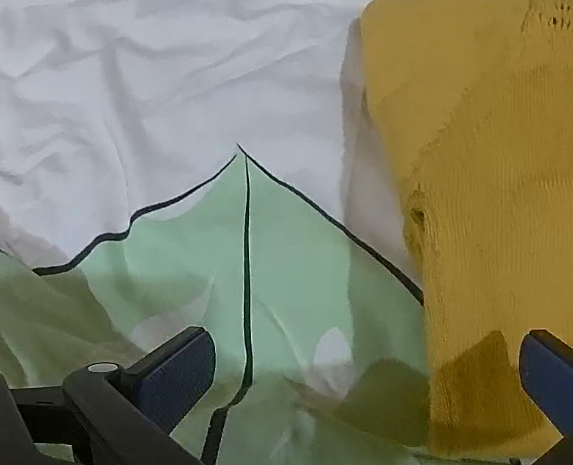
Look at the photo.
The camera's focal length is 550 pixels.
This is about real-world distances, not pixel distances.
Prompt: Distance from pixel x=169, y=185 to pixel x=540, y=243? Write numbers in words.
Response: fifteen centimetres

Prompt: Let me know the depth of pixel x=540, y=243. Write numbers in words.
Response: sixteen centimetres

Prompt: How far is pixel x=493, y=263 from where the picture was taken? Write numbers in words.
Response: sixteen centimetres

Prompt: How much farther away does pixel x=267, y=3 sit than pixel x=169, y=185? Write numbers in words.
Response: six centimetres

Prompt: What's the distance to pixel x=538, y=114 from the camera position? Write numbers in words.
Response: nineteen centimetres

Prompt: I want to know how far pixel x=251, y=456 is from the camera. Write numbers in words.
Response: fifteen centimetres

Prompt: What is the direct line distance between pixel x=538, y=114 and pixel x=267, y=3? Write numbers in words.
Response: seventeen centimetres

Prompt: how far pixel x=101, y=140 from pixel x=493, y=263
Write numbers in words.
Response: nineteen centimetres

